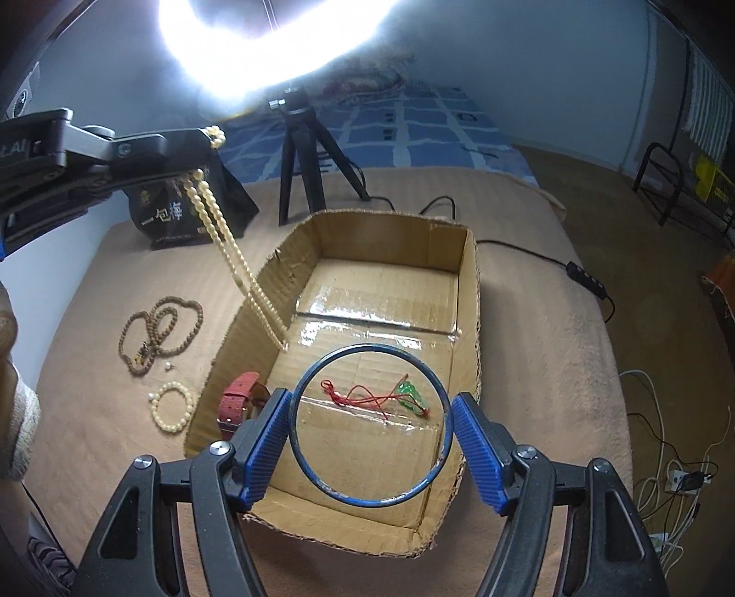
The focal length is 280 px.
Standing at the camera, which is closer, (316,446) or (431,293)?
(316,446)

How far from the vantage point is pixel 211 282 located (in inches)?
12.84

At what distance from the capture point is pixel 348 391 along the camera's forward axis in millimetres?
224

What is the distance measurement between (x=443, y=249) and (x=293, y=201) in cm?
26.3

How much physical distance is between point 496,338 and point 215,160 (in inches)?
15.48

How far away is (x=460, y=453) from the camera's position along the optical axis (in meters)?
0.139

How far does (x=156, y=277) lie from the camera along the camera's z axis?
35.5 cm

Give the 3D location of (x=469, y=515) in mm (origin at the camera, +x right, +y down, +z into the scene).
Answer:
(74, 146, 163)

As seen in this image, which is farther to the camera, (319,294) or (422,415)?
(319,294)

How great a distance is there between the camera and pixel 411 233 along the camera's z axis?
0.263m

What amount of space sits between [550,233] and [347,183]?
0.317 metres

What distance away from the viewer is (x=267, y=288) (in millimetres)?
239

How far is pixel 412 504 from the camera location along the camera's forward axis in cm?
16.7

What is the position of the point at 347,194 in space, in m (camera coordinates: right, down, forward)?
(-0.034, -0.190, 0.398)

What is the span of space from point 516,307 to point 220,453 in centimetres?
27.3

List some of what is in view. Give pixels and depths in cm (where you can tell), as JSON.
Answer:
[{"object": "small pearl bracelet", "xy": [172, 406]}, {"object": "green pendant", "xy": [409, 389], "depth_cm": 21.9}, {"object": "black tripod", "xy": [298, 151], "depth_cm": 25.5}, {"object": "red watch strap", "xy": [236, 399], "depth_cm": 16.5}, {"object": "black printed bag", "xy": [183, 206], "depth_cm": 34.0}, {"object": "brown bead necklace", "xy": [156, 330]}]

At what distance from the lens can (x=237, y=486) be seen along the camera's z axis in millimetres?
63

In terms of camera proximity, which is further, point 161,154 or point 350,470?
point 350,470
